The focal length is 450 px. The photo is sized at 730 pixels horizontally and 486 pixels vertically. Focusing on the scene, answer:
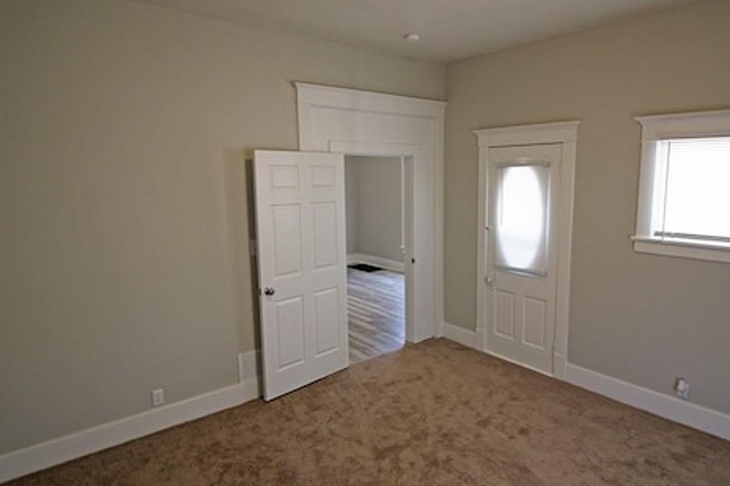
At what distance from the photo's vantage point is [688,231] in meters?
2.97

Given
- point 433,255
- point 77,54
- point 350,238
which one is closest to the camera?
point 77,54

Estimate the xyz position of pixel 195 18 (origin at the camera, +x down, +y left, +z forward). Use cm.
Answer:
(-156, 115, 328)

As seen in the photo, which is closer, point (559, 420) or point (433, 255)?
point (559, 420)

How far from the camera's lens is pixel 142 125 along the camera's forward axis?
10.4 ft

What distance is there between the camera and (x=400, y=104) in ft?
14.2

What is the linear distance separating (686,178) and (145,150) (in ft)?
12.1

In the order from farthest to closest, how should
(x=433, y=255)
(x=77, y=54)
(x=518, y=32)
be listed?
(x=433, y=255)
(x=518, y=32)
(x=77, y=54)

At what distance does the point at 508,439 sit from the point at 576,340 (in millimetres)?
1180

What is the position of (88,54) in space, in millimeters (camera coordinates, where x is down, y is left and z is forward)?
(-1153, 1664, 2966)

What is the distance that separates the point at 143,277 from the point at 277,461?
1.52m

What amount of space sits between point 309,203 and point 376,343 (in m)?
1.84

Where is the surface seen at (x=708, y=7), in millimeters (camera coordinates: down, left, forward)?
(-1513, -2204, 2687)

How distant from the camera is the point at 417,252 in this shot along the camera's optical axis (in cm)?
474

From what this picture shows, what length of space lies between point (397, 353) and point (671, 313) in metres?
2.48

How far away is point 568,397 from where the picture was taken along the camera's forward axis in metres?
3.51

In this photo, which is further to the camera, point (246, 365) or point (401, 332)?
point (401, 332)

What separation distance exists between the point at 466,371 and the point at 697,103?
2772mm

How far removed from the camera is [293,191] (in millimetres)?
3708

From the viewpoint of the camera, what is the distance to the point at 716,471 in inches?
99.6

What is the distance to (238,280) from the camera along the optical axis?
3664mm

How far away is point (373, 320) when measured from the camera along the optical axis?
5.70 meters
